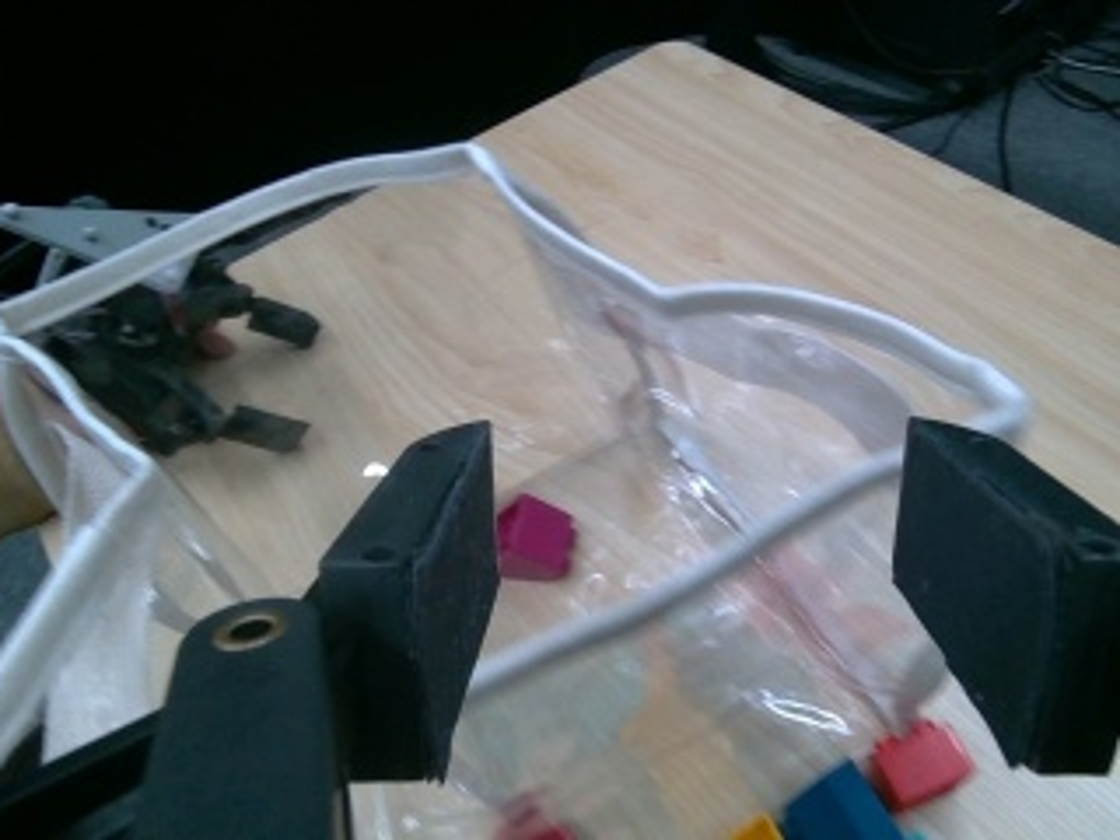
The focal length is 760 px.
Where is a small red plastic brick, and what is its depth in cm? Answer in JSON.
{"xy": [537, 533], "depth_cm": 35.8}
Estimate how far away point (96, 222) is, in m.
0.35
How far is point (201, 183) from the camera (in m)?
1.28
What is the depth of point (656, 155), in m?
0.57
